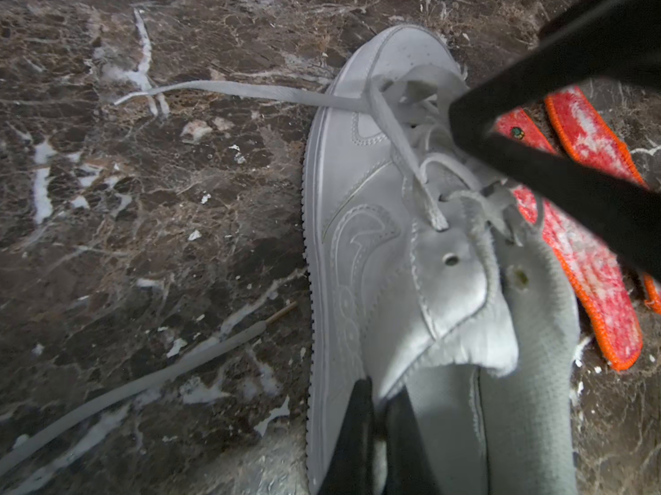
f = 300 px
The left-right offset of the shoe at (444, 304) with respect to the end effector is 19 millimeters right.
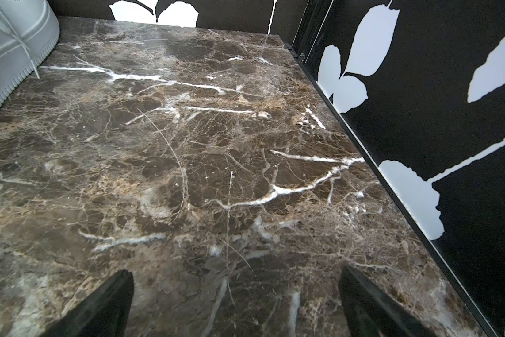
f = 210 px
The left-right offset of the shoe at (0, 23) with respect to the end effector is 218 millimeters left.
